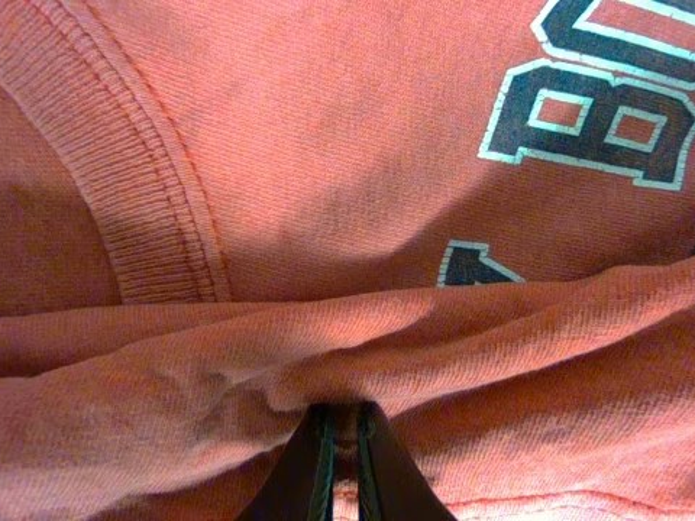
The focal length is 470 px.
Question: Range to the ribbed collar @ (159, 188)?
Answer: 3.4 inches

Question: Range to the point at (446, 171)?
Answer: 3.7 inches

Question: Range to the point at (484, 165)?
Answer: 3.7 inches

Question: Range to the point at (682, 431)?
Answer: 3.6 inches

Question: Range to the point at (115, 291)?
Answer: 3.5 inches

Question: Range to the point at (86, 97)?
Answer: 3.2 inches

